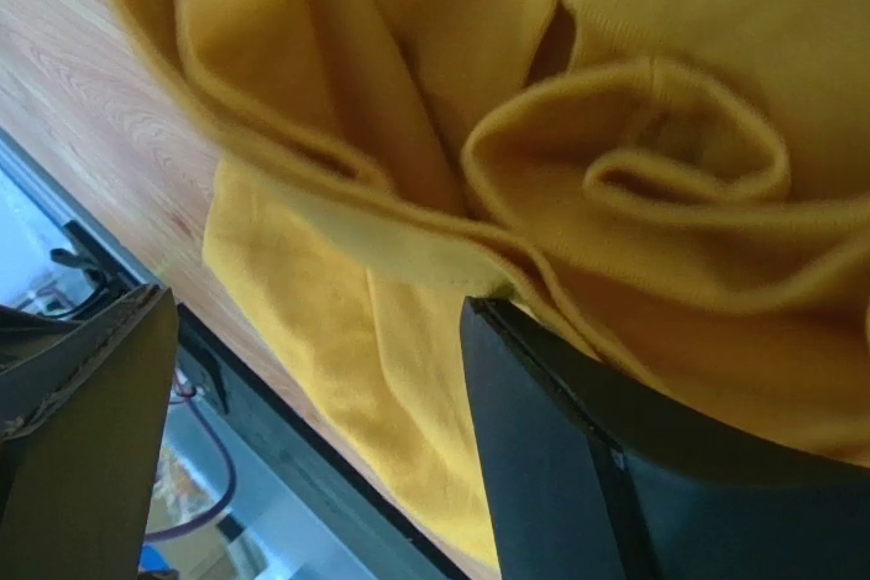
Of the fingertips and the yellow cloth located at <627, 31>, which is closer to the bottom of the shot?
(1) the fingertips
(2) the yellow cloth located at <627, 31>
1

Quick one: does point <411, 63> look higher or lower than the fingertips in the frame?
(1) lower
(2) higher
2

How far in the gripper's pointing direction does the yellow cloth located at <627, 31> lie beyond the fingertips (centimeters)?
0.5 centimeters

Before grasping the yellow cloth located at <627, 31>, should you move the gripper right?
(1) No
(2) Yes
2

